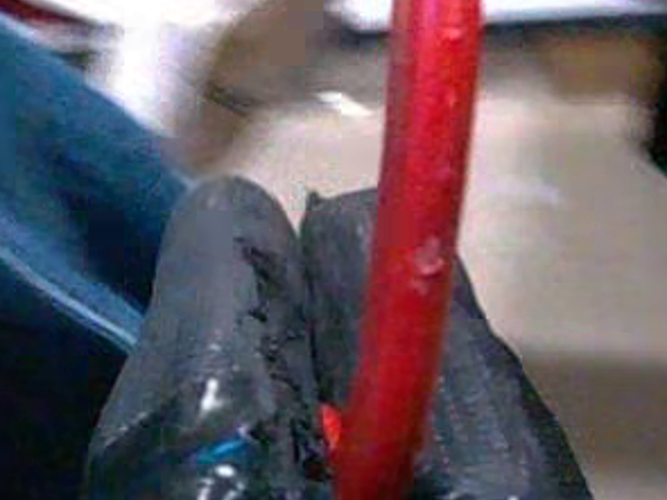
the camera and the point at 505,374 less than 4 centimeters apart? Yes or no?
No.
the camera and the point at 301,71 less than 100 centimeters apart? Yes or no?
Yes.
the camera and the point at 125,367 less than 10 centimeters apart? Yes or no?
Yes.
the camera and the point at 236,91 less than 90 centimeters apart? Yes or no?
Yes.
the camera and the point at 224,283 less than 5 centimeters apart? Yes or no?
No.
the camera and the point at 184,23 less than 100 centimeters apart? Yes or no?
Yes.
